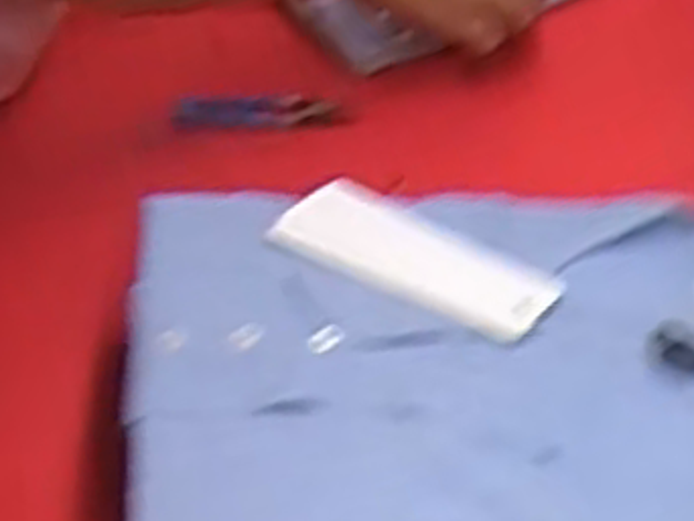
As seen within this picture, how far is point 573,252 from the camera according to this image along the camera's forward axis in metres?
0.610

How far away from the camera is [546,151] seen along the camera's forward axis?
0.815 m

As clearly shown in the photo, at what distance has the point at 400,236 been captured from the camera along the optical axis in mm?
600

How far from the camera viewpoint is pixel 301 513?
0.459 metres

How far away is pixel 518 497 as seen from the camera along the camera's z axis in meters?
0.484

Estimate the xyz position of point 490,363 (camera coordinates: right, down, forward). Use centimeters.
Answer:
(5.7, 4.1, 54.2)

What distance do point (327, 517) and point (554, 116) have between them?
15.91 inches

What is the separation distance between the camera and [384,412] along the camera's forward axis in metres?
0.503

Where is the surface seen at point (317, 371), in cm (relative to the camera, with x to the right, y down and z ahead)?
(-1.1, 4.3, 52.0)

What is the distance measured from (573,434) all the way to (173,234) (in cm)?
19.2

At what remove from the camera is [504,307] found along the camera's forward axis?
0.564m

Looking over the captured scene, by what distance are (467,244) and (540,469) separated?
134 millimetres

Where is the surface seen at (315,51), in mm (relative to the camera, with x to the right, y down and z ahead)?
(-18, -122, 807)

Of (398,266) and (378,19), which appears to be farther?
(378,19)

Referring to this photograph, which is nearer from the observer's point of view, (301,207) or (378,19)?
(301,207)

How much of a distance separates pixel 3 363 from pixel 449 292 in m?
0.212

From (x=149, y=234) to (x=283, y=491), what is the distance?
16.9 centimetres

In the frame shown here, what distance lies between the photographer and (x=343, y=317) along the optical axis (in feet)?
1.780

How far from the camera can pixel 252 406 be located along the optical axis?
19.78 inches

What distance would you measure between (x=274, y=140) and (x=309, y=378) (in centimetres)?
28.6
